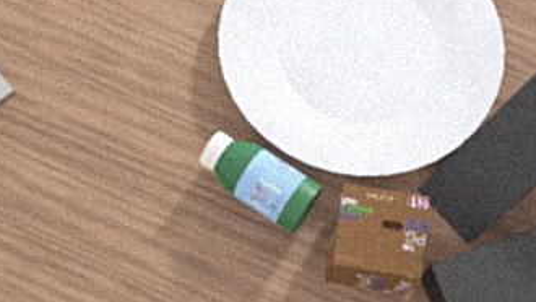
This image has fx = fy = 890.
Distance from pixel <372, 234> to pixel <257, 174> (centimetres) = 10.2 cm
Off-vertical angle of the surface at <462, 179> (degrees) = 49 deg
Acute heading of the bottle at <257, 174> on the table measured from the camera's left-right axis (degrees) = 34 deg
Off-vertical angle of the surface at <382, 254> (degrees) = 90 deg
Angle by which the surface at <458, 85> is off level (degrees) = 19 deg
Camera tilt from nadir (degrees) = 21 deg
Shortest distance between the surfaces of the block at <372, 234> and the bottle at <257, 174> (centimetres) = 1.5 cm
